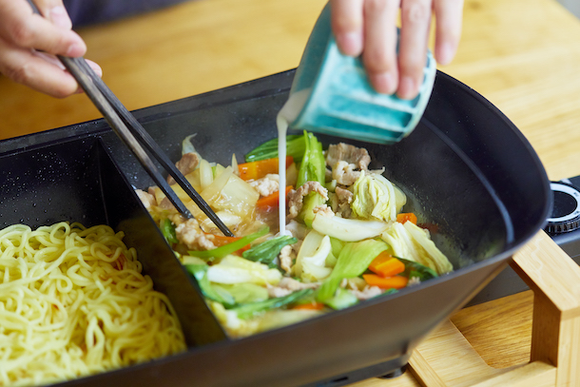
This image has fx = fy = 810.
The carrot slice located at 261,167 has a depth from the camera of 20.2 inches.
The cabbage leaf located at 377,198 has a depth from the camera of 17.8 inches.
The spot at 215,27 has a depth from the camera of 26.4 inches.
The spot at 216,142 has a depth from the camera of 20.2 inches.
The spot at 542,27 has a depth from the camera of 25.7 inches.
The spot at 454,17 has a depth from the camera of 14.3 inches.
